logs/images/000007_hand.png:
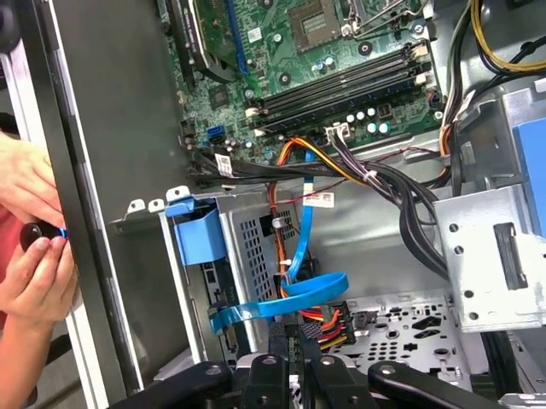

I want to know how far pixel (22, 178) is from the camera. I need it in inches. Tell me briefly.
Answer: I'd say 16.9 inches.
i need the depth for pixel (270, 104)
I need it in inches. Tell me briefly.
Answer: It's roughly 12.6 inches from the lens.
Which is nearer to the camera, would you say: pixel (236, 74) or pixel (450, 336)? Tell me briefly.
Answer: Pixel (450, 336), I think.
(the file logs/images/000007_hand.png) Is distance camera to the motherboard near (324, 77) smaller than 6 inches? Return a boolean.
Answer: False
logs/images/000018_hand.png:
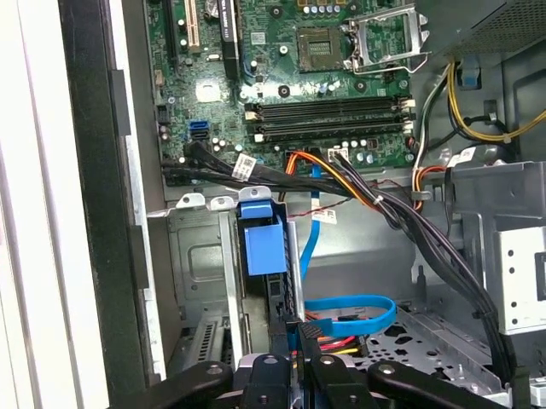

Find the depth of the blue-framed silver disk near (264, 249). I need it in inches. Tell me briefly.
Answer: Depth: 7.2 inches.
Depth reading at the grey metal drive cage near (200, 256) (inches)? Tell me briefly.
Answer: The depth is 13.1 inches.
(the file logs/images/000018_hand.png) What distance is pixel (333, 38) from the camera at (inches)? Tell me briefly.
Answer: Somewhere near 12.7 inches.
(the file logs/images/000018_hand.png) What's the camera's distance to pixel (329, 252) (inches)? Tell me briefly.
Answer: 13.7 inches from the camera.
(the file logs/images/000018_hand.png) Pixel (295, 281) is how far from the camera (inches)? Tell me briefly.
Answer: The camera is 7.7 inches from pixel (295, 281).
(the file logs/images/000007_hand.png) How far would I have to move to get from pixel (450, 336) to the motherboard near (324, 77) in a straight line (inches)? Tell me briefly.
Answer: Around 9.0 inches.
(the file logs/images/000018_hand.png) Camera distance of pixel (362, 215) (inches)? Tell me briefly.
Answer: Depth: 13.8 inches.
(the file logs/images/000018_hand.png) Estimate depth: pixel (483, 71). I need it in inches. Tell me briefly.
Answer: I'd estimate 13.7 inches.
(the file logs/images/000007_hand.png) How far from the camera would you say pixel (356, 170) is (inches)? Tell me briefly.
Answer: The camera is 9.7 inches from pixel (356, 170).
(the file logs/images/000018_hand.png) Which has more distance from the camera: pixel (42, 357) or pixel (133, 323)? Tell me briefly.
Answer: Pixel (42, 357) is deeper.
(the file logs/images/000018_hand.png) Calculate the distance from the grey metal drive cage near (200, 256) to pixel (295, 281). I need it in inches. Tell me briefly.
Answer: roughly 6.3 inches
